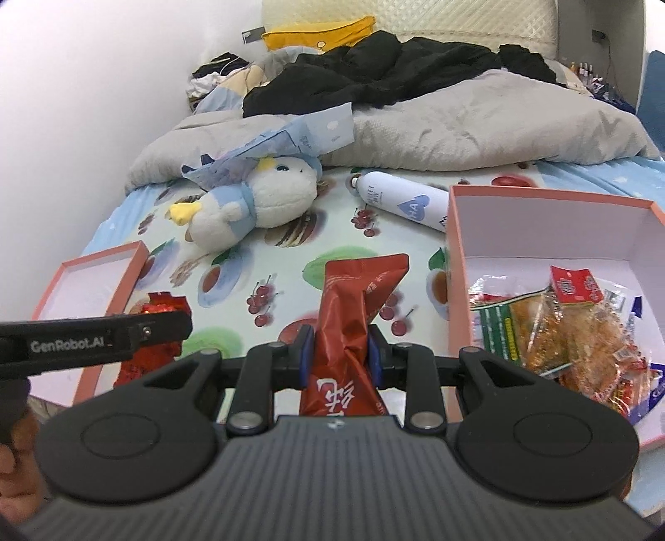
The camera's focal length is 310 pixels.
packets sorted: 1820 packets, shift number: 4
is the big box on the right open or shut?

it's open, with its contents showing.

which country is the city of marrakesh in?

marrakesh is in morocco.

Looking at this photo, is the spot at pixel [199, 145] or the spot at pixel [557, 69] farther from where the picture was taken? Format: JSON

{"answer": "spot at pixel [557, 69]"}

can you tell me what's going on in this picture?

a black gripper is holding a red packet above a patterned surface by a bed, with a soft toy, a white cylindrical bottle and a pink-edged box of packaged snacks around it.

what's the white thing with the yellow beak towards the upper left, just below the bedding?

it's a plush toy that looks like a duck.

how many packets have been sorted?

1820 packets have been sorted.

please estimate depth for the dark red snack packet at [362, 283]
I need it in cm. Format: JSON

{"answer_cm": 15.3}

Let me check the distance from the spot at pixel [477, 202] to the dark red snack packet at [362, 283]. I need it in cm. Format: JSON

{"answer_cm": 25.7}

